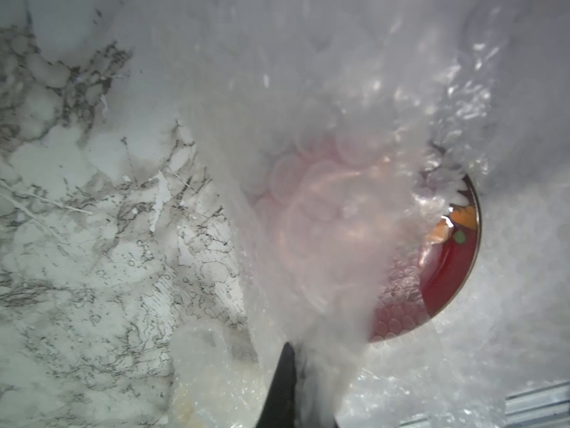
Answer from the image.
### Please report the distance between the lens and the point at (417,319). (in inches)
Roughly 7 inches.

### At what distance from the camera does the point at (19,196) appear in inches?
I'd say 7 inches.

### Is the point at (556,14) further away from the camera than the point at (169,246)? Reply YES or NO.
NO.

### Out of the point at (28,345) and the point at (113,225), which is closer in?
Looks like the point at (113,225).

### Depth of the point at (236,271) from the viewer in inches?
About 8 inches from the camera.

